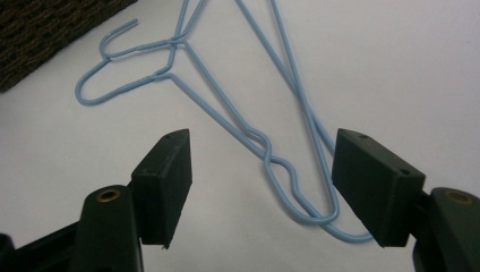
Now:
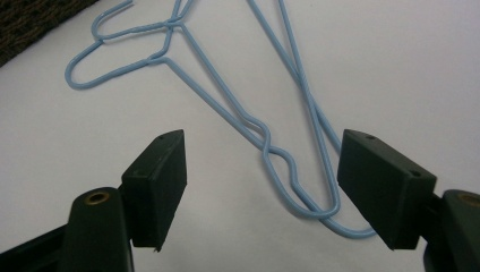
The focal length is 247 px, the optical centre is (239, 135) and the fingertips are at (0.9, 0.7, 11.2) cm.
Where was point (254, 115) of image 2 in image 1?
[255, 126]
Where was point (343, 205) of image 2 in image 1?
[342, 210]
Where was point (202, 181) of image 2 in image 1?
[207, 191]
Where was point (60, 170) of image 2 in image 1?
[71, 182]
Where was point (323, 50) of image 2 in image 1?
[319, 62]
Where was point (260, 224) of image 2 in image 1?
[264, 231]
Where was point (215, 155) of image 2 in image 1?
[219, 166]
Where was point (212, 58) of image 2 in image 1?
[214, 73]
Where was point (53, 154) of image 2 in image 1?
[65, 167]
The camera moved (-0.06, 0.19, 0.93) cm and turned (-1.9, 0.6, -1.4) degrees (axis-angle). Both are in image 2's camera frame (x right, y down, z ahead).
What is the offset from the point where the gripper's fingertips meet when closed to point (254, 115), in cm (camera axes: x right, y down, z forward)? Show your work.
In image 1: (255, 126)
Lens distortion: small
With the camera's turn undone = (255, 126) rotated by (1.9, -0.6, 1.4) degrees = (253, 118)
Shift in y = 118 - 115 = 3 px, too small to triangulate
Estimated depth ≈ 19.4 cm
Right of the camera = (x - centre x) * depth / focal length = (254 - 239) * 19.4 / 247 = 1.2 cm
Down from the camera = (y - centre y) * depth / focal length = (115 - 135) * 19.4 / 247 = -1.6 cm
From the fingertips = (right, down, depth) - fingertips = (1.2, -1.6, 19.4) - (0.9, 0.7, 11.2) = (0.3, -2.3, 8.2) cm
Between the fingers? no
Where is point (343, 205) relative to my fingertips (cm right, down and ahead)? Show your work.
In image 1: (342, 210)
Lens distortion: small
With the camera's turn undone = (342, 210) rotated by (1.9, -0.6, 1.4) degrees = (336, 203)
Shift in x = 336 - 343 = -7 px, too small to triangulate
Estimated depth ≈ 15.7 cm
Right of the camera = (x - centre x) * depth / focal length = (343 - 239) * 15.7 / 247 = 6.6 cm
Down from the camera = (y - centre y) * depth / focal length = (205 - 135) * 15.7 / 247 = 4.4 cm
From the fingertips = (right, down, depth) - fingertips = (6.6, 4.4, 15.7) - (0.9, 0.7, 11.2) = (5.7, 3.7, 4.5) cm
Between the fingers? no
